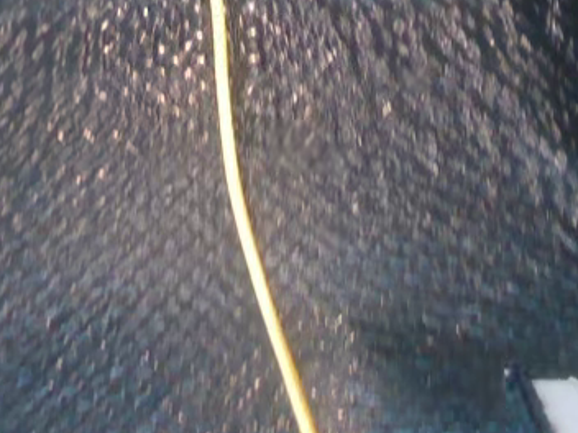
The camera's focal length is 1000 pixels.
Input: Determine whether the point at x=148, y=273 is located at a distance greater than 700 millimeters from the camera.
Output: no
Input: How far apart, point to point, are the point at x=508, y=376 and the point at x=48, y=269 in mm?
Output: 205
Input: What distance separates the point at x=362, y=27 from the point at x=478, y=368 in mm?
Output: 165
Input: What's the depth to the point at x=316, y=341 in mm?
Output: 442
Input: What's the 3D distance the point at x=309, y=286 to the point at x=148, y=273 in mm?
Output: 71
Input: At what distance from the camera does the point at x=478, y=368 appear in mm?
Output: 448
